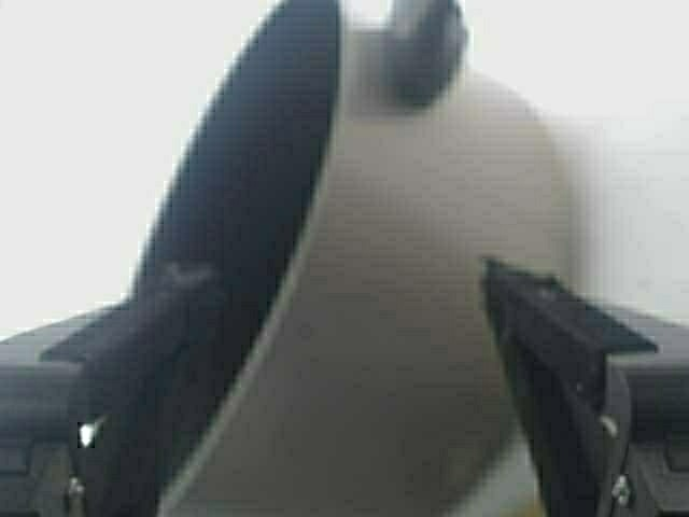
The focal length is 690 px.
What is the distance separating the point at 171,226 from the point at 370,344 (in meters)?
0.252

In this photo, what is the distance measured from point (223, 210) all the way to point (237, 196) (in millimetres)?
12

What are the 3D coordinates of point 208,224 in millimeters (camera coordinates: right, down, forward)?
(-100, -10, 416)

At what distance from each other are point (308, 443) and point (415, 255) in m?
0.060

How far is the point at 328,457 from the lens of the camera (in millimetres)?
197

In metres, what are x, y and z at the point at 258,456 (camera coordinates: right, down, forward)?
(-0.032, 0.060, 0.191)

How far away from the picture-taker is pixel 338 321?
7.38 inches

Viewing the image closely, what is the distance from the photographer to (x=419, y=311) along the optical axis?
197mm

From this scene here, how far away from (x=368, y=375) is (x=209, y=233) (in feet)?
0.814

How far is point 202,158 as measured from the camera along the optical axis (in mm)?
397

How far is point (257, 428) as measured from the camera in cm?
18.7

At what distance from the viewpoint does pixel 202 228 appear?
416mm

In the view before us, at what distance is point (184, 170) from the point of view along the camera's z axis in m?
0.398

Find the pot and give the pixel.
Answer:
(431,215)

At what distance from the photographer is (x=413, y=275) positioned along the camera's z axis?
19.5cm
